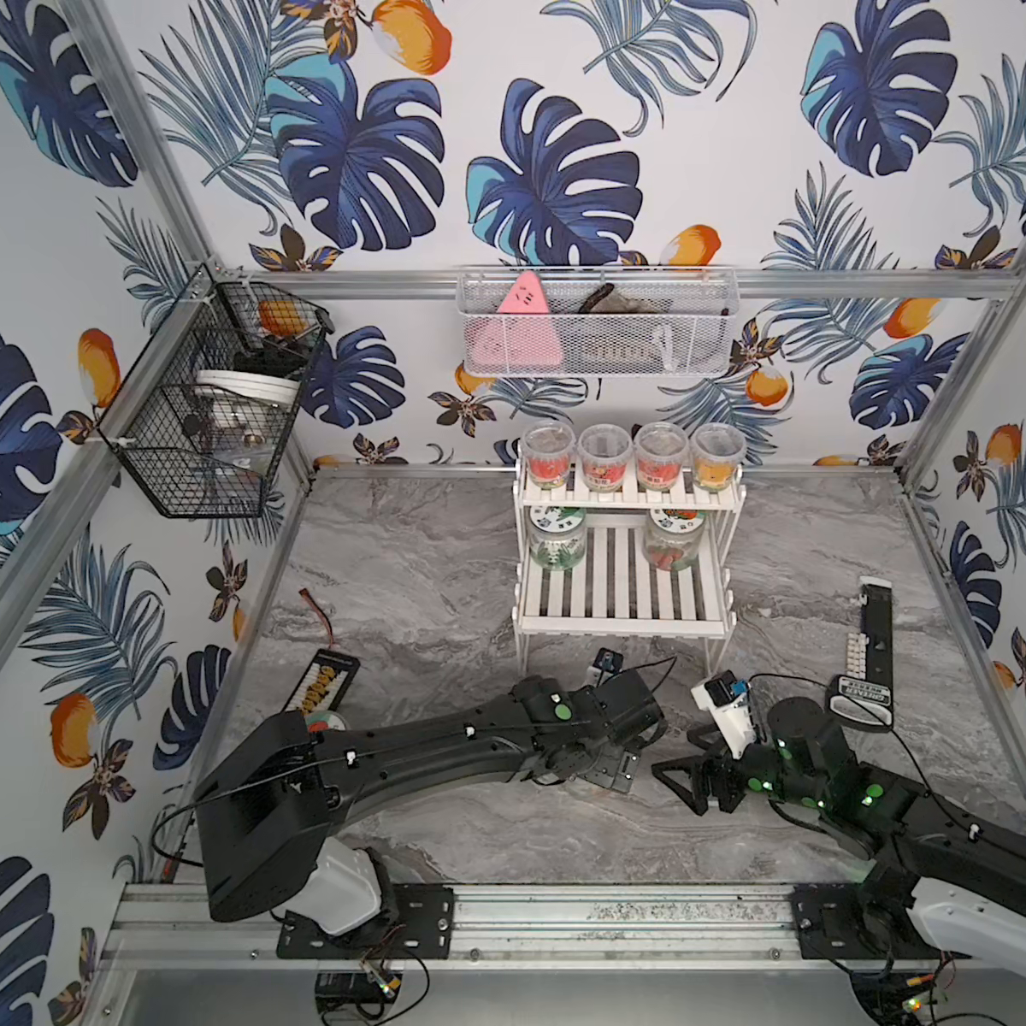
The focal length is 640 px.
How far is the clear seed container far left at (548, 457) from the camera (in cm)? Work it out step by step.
Real span ≈ 8.6 cm
Edge pixels: (548, 423), (548, 491)
Apparent span = 491 - 423 = 68 px
Depth = focal length · real span / apparent span = 640 · 8.6 / 68 = 80.9 cm
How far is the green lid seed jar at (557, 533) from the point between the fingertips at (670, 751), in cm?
32.0
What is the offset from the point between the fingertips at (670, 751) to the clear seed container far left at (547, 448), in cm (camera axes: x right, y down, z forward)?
-15.5, -38.3, -1.4
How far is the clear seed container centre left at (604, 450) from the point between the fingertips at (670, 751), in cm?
39.0
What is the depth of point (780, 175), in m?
0.857
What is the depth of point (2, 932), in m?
0.607
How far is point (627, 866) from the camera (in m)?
0.807
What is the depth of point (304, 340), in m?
0.941
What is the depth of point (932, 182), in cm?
86.5
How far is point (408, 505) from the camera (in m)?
1.186
